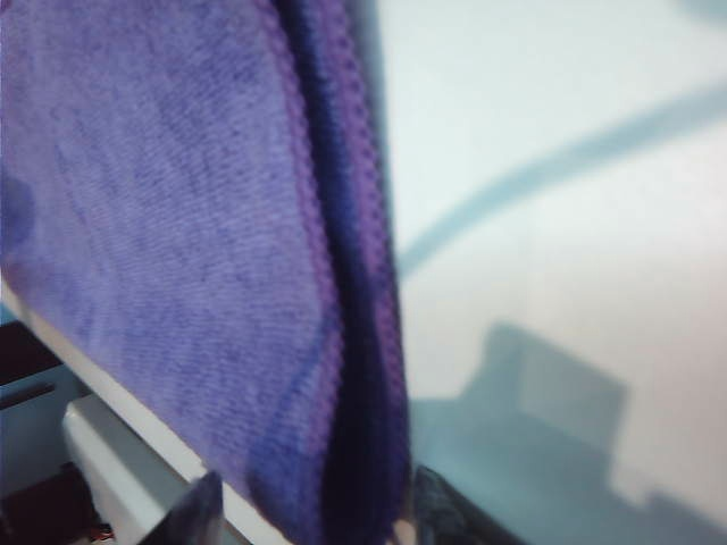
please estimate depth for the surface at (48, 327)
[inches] I'd estimate 14.4 in.
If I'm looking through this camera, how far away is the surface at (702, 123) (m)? Close to 0.053 m.
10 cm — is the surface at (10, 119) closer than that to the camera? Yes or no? No
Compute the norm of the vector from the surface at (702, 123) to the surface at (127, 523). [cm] Estimated: 41.6 cm.
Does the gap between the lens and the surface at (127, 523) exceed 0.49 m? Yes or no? No
